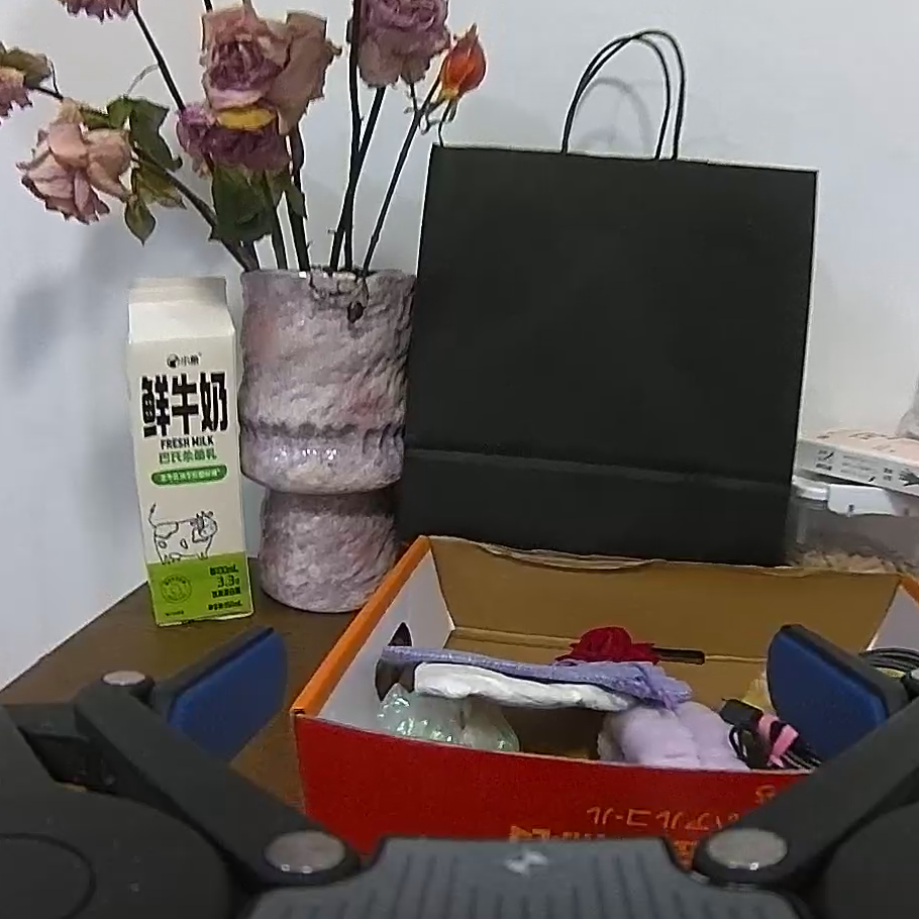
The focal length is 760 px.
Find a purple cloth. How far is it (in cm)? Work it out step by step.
Location: (646, 683)
Edges: (416, 647), (689, 689)
Apparent span = sqrt((689 - 416)^2 + (689 - 647)^2) = 276 px
Real span: about 12.7 cm
Distance from the camera = focal length * real span / apparent span = 760 * 12.7 / 276 = 35.0 cm
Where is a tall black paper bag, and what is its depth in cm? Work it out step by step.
Location: (608, 350)
Edges: (589, 553), (624, 157)
Apparent span = sqrt((624 - 589)^2 + (553 - 157)^2) = 398 px
Real span: about 25.5 cm
Distance from the camera = focal length * real span / apparent span = 760 * 25.5 / 398 = 48.7 cm
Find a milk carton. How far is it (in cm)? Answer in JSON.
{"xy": [181, 327], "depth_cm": 44.8}
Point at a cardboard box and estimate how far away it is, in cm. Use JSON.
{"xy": [372, 783], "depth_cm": 27.1}
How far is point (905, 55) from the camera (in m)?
0.501
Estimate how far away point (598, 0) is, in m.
0.520
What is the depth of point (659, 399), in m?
0.469
